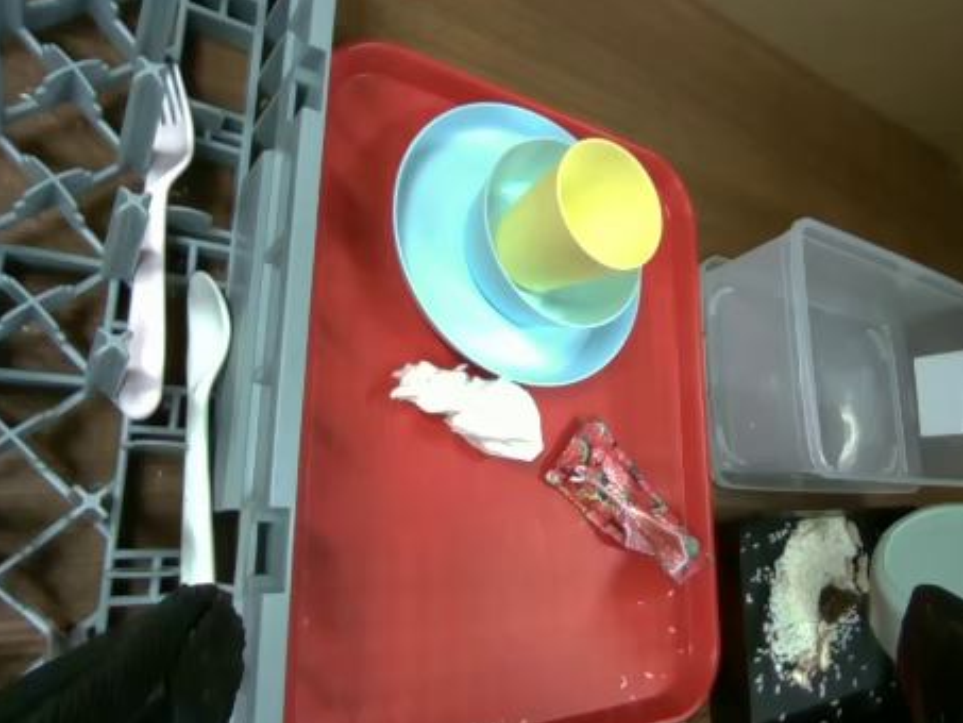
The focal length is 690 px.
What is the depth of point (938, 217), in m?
0.860
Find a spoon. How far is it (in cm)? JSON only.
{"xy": [209, 313], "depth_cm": 30.5}
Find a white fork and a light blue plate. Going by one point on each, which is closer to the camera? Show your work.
White fork: pixel (141, 385), depth ≈ 28.3 cm
Light blue plate: pixel (549, 356), depth ≈ 44.0 cm
Comparison: 28.3 < 44.0
Closer to the camera: white fork
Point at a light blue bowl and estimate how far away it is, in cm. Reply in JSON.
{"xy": [581, 307], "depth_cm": 41.9}
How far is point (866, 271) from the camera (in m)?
0.563
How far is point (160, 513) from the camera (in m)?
0.299
